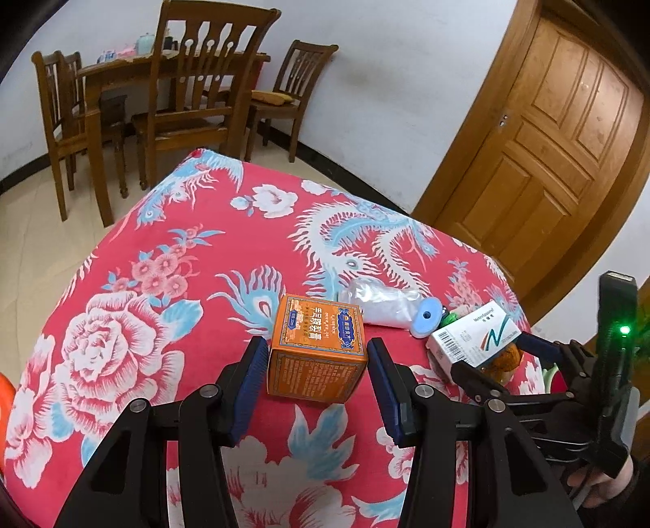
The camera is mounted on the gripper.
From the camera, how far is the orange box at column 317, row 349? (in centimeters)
About 11.4 cm
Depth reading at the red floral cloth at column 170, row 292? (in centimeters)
About 17.4 cm
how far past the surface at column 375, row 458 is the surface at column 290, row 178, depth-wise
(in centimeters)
About 20.8 cm
